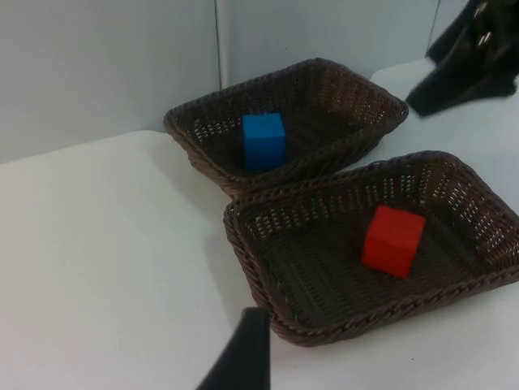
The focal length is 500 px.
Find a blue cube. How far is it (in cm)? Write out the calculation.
Location: (263, 140)
Edge pixels: (243, 144), (285, 141)
Apparent span = sqrt((285 - 243)**2 + (144 - 141)**2) = 42 px
Actual span ~ 5.2 cm
Distance from the camera = focal length * actual span / apparent span = 500 * 5.2 / 42 = 61.9 cm
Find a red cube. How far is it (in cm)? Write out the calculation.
Location: (393, 240)
Edge pixels: (381, 270), (402, 210)
Apparent span = sqrt((402 - 381)**2 + (270 - 210)**2) = 64 px
Actual span ~ 6.7 cm
Distance from the camera = focal length * actual span / apparent span = 500 * 6.7 / 64 = 52.3 cm
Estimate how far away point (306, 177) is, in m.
0.60
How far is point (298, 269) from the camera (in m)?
0.53
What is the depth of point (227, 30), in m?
0.70
